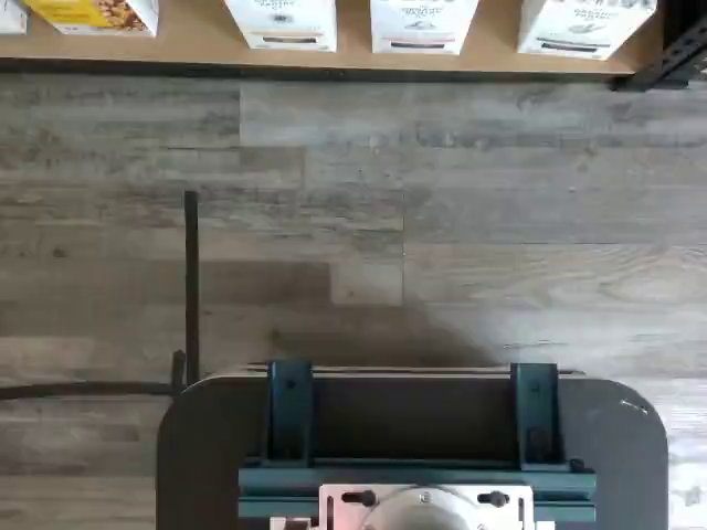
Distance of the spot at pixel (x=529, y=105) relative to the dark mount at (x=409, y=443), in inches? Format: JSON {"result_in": 23.0}
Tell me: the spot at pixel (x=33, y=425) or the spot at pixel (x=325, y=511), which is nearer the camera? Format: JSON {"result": "spot at pixel (x=325, y=511)"}
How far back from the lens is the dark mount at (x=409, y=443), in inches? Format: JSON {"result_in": 24.7}
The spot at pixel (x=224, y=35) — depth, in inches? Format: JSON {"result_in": 36.6}
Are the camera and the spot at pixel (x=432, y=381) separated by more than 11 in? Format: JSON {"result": true}
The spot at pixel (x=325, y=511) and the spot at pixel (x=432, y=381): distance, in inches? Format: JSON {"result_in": 6.2}
